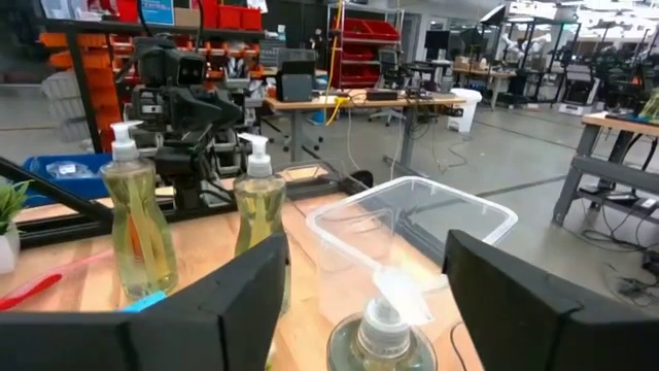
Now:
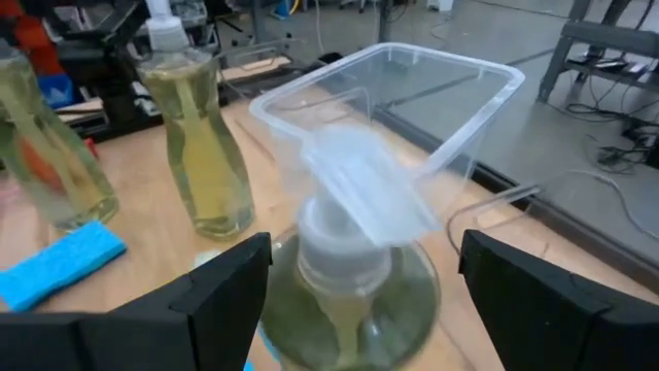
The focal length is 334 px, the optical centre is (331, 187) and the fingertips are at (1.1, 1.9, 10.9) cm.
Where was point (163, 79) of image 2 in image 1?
[248, 194]
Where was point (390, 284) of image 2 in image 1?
[408, 355]
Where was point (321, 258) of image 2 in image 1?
[373, 333]
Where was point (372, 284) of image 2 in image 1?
[398, 353]
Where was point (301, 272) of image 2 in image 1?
[359, 340]
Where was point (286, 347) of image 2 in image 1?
out of view
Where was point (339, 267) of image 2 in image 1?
[383, 340]
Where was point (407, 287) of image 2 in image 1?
[415, 357]
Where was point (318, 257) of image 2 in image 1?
[372, 332]
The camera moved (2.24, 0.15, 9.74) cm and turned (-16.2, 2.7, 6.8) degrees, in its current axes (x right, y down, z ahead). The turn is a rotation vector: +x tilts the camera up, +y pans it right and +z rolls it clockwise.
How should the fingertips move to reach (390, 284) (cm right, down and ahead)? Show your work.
Match in image 1: (408, 355)
Lens distortion: small
With the camera's turn undone = (408, 355) rotated by (16.2, -2.7, -6.8) degrees = (398, 240)
Parallax in y = 240 − 284 = -44 px
Pixels from centre = 240 − 187 = 53 px
Depth = (focal length × move down − pixels from centre × move ahead) ÷ parallax = (334 × 0.15 − 53 × 9.74) ÷ (-44) = (50.1 − 516.22) ÷ (-44) = -466.12 ÷ (-44) = 10.6 cm
Right of the camera = (x − centre x) × depth ÷ focal length = (390 − 331) × 10.6 ÷ 334 = 1.9 cm
Down from the camera = (y − centre y) × depth ÷ focal length = (284 − 187) × 10.6 ÷ 334 = 3.1 cm
Offset = (right, down, depth) − fingertips = (1.9, 3.1, 10.6) − (1.1, 1.9, 10.9) = (0.8, 1.2, -0.3) cm
Between the fingers? maybe
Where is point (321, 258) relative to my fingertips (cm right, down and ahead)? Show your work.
Match in image 1: (373, 333)
Lens distortion: small
With the camera's turn undone = (373, 333) rotated by (16.2, -2.7, -6.8) degrees = (365, 226)
Parallax in x = 365 − 321 = 44 px
Pixels from centre = 365 − 331 = 34 px
Depth = (focal length × move right − pixels from centre × move ahead) ÷ parallax = (334 × 2.24 − 34 × 9.74) ÷ 44 = (748.16 − 331.16) ÷ 44 = 417 ÷ 44 = 9.5 cm
Right of the camera = (x − centre x) × depth ÷ focal length = (321 − 331) × 9.5 ÷ 334 = -0.3 cm
Down from the camera = (y − centre y) × depth ÷ focal length = (258 − 187) × 9.5 ÷ 334 = 2.0 cm
Offset = (right, down, depth) − fingertips = (-0.3, 2.0, 9.5) − (1.1, 1.9, 10.9) = (-1.4, 0.1, -1.4) cm
Between the fingers? yes
